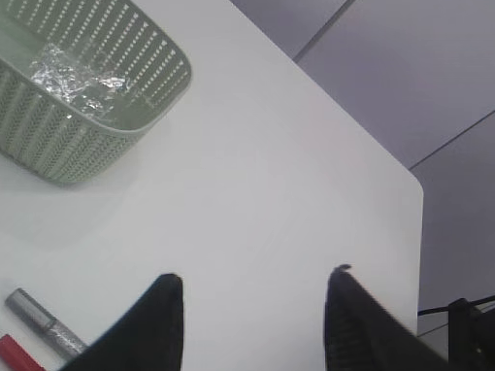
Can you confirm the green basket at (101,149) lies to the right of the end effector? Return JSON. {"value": false}
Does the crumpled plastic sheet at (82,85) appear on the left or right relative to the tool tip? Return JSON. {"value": "left"}
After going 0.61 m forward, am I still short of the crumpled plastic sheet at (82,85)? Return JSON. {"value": false}
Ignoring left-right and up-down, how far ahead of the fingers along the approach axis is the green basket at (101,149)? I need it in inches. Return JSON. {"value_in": 9}
